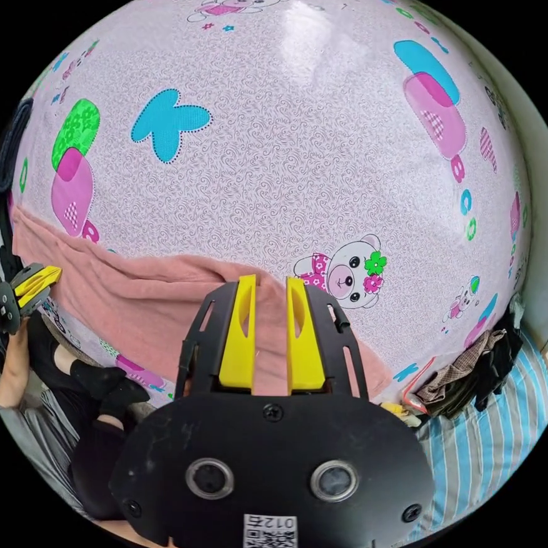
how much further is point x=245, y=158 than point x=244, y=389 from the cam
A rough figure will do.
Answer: 11 cm
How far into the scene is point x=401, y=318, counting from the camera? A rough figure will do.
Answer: 28 cm
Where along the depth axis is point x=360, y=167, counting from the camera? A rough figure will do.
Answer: 17 cm
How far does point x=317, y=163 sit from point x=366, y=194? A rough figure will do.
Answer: 7 cm
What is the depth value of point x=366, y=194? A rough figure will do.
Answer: 18 cm
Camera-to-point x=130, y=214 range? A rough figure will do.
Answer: 18 cm
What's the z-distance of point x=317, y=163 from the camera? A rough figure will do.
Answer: 17 cm
